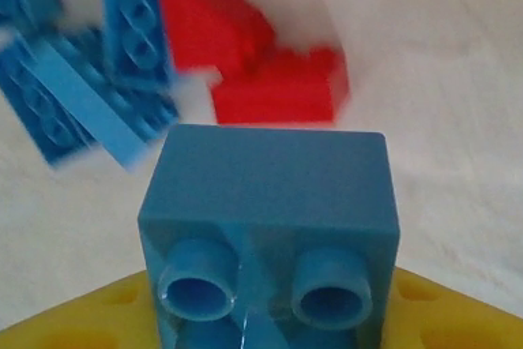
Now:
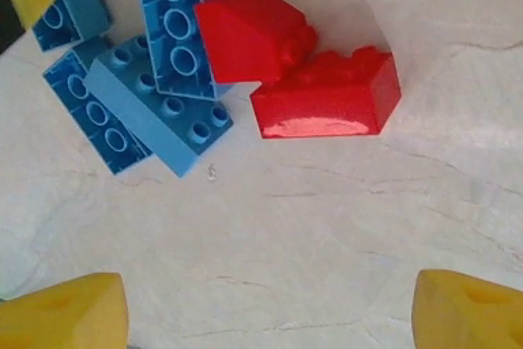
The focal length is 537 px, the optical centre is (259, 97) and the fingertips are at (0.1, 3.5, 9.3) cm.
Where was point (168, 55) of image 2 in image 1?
[124, 43]
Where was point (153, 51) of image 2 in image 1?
[109, 38]
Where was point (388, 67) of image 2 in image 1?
[341, 66]
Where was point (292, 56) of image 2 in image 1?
[251, 51]
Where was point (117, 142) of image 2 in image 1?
[58, 134]
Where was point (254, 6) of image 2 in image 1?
[216, 0]
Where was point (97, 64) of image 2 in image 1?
[48, 48]
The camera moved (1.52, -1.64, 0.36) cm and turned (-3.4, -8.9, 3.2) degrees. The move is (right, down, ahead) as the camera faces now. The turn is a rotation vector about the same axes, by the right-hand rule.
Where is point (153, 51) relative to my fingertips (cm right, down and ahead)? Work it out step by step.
In image 1: (109, 38)
Lens distortion: small
Without the rotation = (109, 38) rotated by (3.4, 8.9, -3.2) degrees = (191, 14)
Parallax in x = 191 − 153 = 38 px
Pixels from centre = 191 − 259 = -68 px
Depth = (focal length × move right − pixels from centre × move ahead) ÷ parallax = (537 × 1.52 − (-68) × 0.36) ÷ 38 = (816.24 − (-24.48)) ÷ 38 = 840.72 ÷ 38 = 22.1 cm
Right of the camera = (x − centre x) × depth ÷ focal length = (153 − 259) × 22.1 ÷ 537 = -4.4 cm
Down from the camera = (y − centre y) × depth ÷ focal length = (51 − 97) × 22.1 ÷ 537 = -1.9 cm
Offset = (right, down, depth) − fingertips = (-4.4, -1.9, 22.1) − (0.1, 3.5, 9.3) = (-4.5, -5.4, 12.8) cm
Between the fingers? no
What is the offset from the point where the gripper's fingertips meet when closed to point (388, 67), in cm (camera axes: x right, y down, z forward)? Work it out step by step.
In image 1: (341, 66)
Lens distortion: small
Without the rotation = (341, 66) rotated by (3.4, 8.9, -3.2) degrees = (427, 25)
Parallax in y = 25 − 67 = -42 px
Pixels from centre = 25 − 97 = -72 px
Depth = (focal length × move down − pixels from centre × move ahead) ÷ parallax = (537 × (-1.64) − (-72) × 0.36) ÷ (-42) = (-880.68 − (-25.92)) ÷ (-42) = -854.76 ÷ (-42) = 20.4 cm
Right of the camera = (x − centre x) × depth ÷ focal length = (388 − 259) × 20.4 ÷ 537 = 4.9 cm
Down from the camera = (y − centre y) × depth ÷ focal length = (67 − 97) × 20.4 ÷ 537 = -1.1 cm
Offset = (right, down, depth) − fingertips = (4.9, -1.1, 20.4) − (0.1, 3.5, 9.3) = (4.8, -4.6, 11.1) cm
Between the fingers? no
